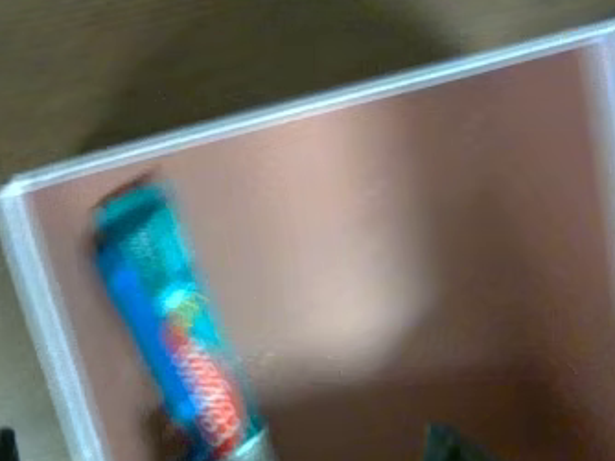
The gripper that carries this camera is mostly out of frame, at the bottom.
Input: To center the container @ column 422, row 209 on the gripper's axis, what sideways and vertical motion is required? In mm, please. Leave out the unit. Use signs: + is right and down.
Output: [91, 34]
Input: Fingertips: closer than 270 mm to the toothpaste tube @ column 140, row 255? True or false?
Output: True.
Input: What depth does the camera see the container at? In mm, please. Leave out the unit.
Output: 276
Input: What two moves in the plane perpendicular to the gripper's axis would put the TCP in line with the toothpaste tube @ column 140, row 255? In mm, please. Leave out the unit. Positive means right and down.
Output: [-37, 46]
